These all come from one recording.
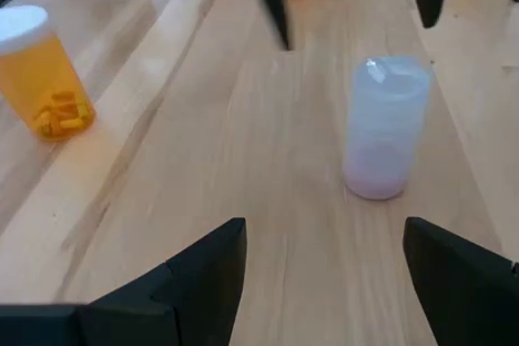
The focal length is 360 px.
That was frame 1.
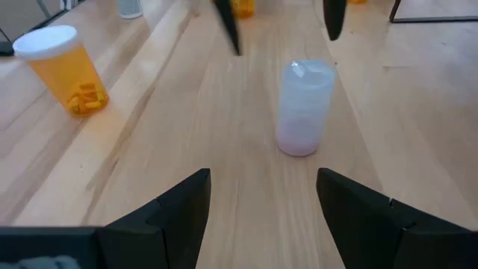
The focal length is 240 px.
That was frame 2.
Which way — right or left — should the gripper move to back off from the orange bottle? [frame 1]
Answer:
Right.
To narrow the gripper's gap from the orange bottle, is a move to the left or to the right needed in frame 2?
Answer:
Left.
